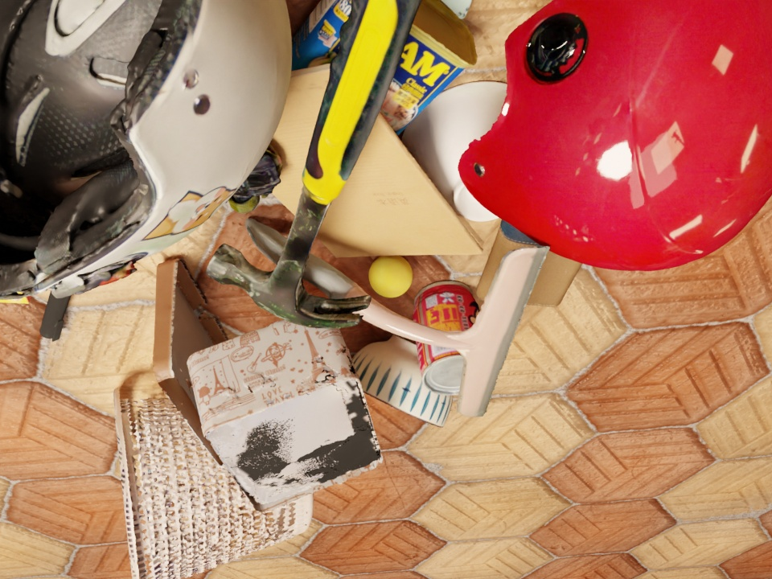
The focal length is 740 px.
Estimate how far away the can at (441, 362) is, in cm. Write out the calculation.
Opposite edges: (457, 281), (431, 390)
Physical size across the view ≈ 10.8 cm
Size in pixels = √((457 − 431)² + (390 − 281)²) = 112 px
Depth = focal length × physical size / size in pixels = 740 × 10.8 / 112 = 71.4 cm
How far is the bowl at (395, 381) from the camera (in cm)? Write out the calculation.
Opposite edges: (353, 356), (451, 405)
Physical size across the view ≈ 11.3 cm
Size in pixels = √((451 − 353)² + (405 − 356)²) = 110 px
Depth = focal length × physical size / size in pixels = 740 × 11.3 / 110 = 76.0 cm
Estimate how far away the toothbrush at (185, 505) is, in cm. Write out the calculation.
Opposite edges: (137, 501), (231, 501)
Physical size across the view ≈ 13.0 cm
Size in pixels = 231 − 137 = 94 px
Depth = focal length × physical size / size in pixels = 740 × 13.0 / 94 = 102.3 cm
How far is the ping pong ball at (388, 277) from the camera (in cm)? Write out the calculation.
Opposite edges: (368, 277), (413, 277)
Physical size across the view ≈ 4.1 cm
Size in pixels = 413 − 368 = 45 px
Depth = focal length × physical size / size in pixels = 740 × 4.1 / 45 = 67.4 cm
